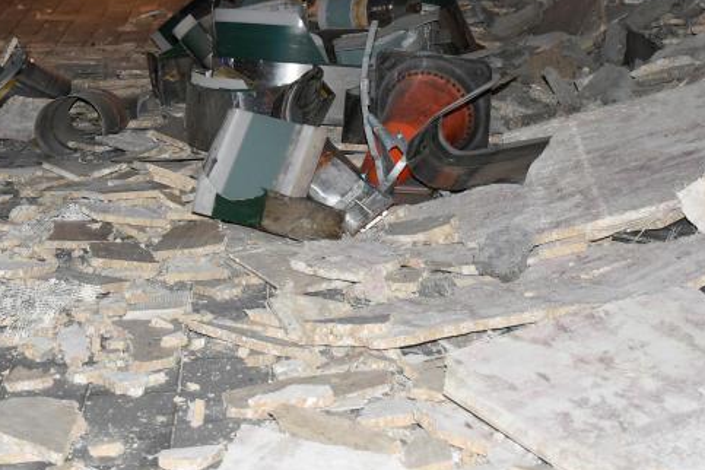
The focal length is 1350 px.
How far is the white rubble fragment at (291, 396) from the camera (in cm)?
328.9
